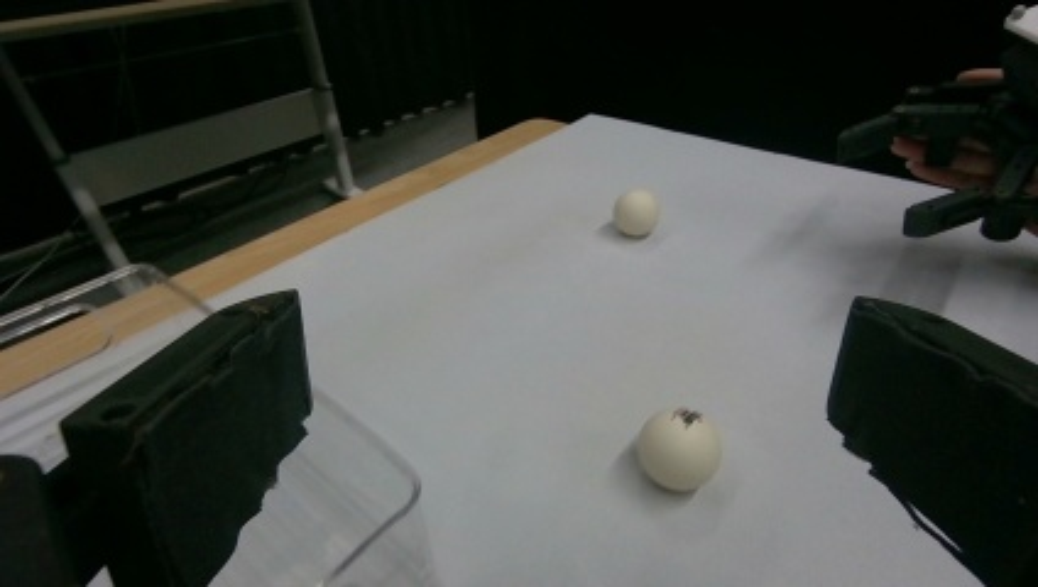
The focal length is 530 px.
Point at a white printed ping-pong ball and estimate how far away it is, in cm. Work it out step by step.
Position in the image: (679, 439)
Edge pixels: (637, 450), (720, 450)
Apparent size = 720 − 637 = 83 px
True size ≈ 3.9 cm
Distance = focal length × true size ÷ apparent size = 530 × 3.9 ÷ 83 = 24.9 cm
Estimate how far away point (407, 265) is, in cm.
44.7
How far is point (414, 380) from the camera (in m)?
0.339
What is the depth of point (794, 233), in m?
0.462
